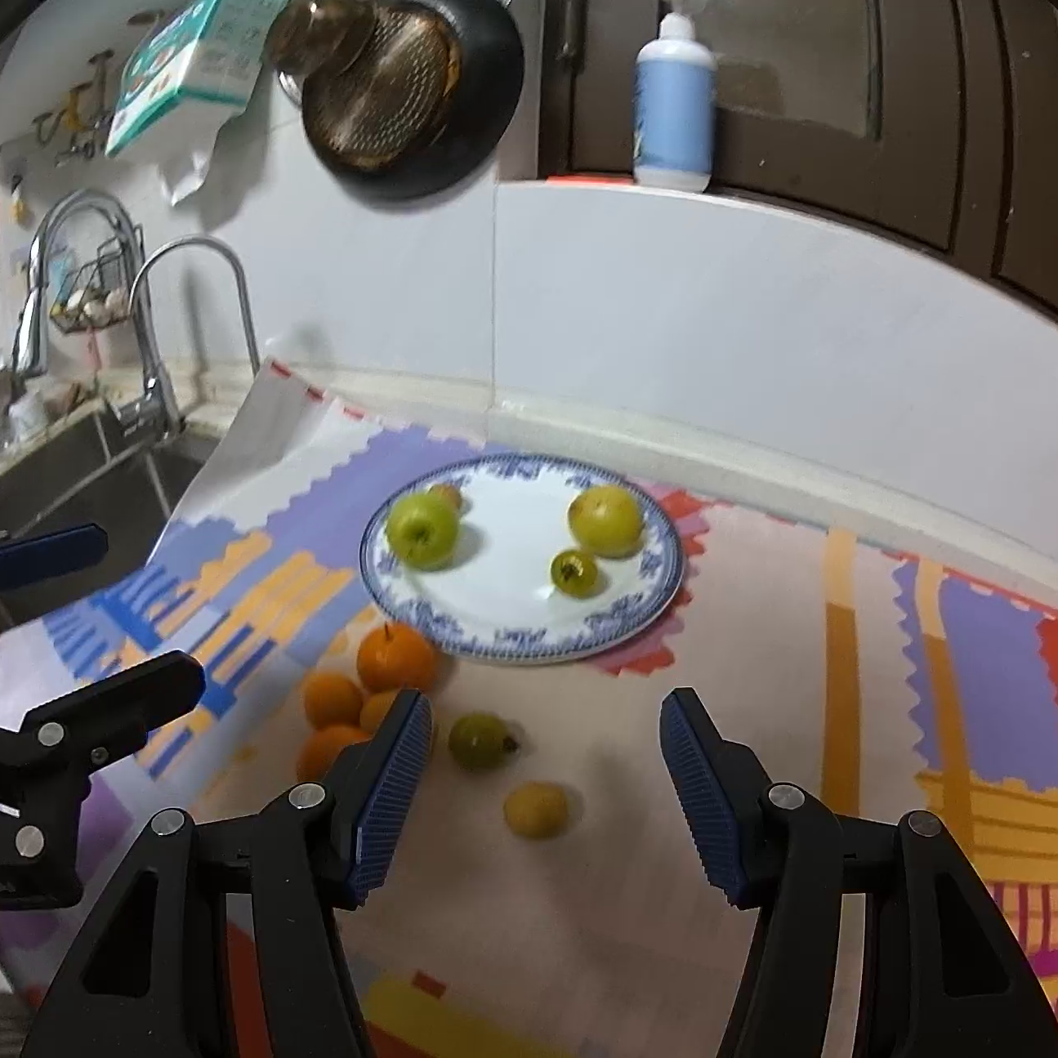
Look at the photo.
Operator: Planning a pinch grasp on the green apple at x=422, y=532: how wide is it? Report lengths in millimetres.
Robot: About 49 millimetres
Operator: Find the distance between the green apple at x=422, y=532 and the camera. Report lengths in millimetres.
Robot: About 304 millimetres
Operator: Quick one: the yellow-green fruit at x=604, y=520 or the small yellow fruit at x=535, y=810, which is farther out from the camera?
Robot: The yellow-green fruit
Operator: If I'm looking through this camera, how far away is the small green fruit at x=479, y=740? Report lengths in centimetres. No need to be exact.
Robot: About 21 centimetres
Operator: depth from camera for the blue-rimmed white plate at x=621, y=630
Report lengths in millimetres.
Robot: About 276 millimetres
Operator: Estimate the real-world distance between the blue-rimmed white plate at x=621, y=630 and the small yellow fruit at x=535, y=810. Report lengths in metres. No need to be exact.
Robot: About 0.12 metres
